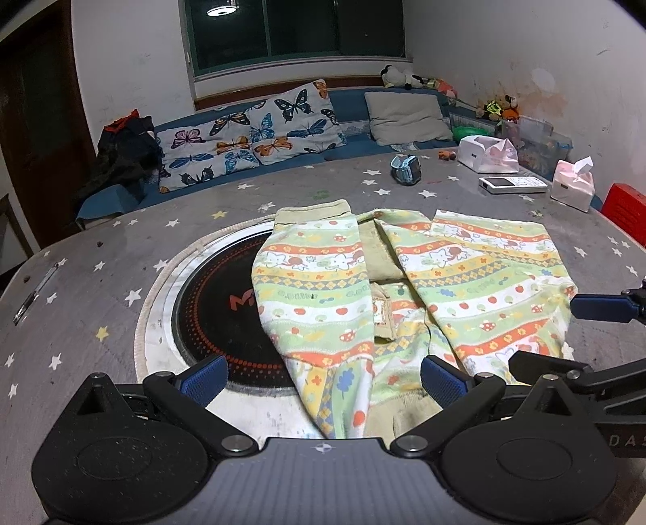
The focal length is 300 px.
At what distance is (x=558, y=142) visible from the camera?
3.932 ft

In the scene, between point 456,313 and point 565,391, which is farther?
point 456,313

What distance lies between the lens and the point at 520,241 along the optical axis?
1.052 ft

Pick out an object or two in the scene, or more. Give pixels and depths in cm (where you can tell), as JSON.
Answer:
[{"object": "round black induction cooker", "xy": [218, 307], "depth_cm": 28.9}, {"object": "grey star-print table", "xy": [101, 283], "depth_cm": 33.2}, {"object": "red box", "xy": [626, 210]}, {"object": "blue watch", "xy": [407, 169], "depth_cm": 45.1}, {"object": "white phone", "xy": [513, 184], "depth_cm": 44.1}]

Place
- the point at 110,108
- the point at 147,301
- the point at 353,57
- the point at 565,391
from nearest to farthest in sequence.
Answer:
the point at 565,391, the point at 147,301, the point at 110,108, the point at 353,57

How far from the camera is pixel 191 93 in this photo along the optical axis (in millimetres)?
1630

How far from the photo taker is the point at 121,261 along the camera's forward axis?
37.0 cm

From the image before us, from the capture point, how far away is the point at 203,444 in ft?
0.199

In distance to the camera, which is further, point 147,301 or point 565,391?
point 147,301

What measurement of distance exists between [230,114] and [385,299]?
1.809m

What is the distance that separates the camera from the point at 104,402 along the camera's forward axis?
2.83 inches

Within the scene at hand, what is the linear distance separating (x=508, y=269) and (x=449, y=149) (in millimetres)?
492

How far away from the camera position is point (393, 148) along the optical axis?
174.1 centimetres

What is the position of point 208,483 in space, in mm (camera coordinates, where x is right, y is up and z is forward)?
(-22, -38, 45)

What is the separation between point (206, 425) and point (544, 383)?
104 millimetres

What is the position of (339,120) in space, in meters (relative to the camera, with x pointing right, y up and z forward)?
(0.100, 1.124, 1.844)

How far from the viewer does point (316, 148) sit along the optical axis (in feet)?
5.698

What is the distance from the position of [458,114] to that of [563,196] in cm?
195.3
